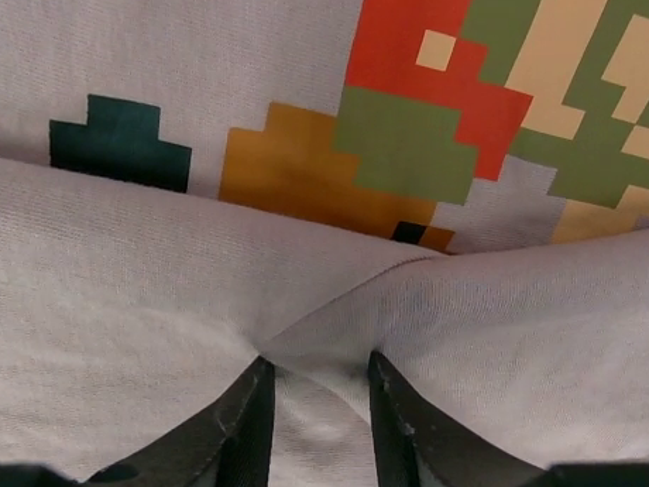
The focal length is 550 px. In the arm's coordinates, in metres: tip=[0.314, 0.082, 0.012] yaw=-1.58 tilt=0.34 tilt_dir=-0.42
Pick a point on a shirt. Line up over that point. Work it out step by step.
Shirt: pixel (91, 304)
Where the gripper would land: (319, 367)
Offset right in the picture ≈ -0.053 m
Offset up in the picture ≈ 0.027 m
Picture right, in the arm's axes = (cos(yaw), sin(yaw)) = (cos(-1.58), sin(-1.58)) = (-0.009, -1.000)
Picture up, in the arm's axes = (-sin(yaw), cos(yaw)) = (1.000, -0.009)
Move = offset right × picture right + offset up × picture up = -0.053 × (-0.009, -1.000) + 0.027 × (1.000, -0.009) = (0.027, 0.053) m
Goal = tip + move = (0.314, 0.082) + (0.027, 0.053) = (0.341, 0.135) m
Distance to move = √(0.027² + 0.053²) = 0.059 m
Lined up to begin with (within 0.02 m)? 0.059 ≥ 0.02, so no
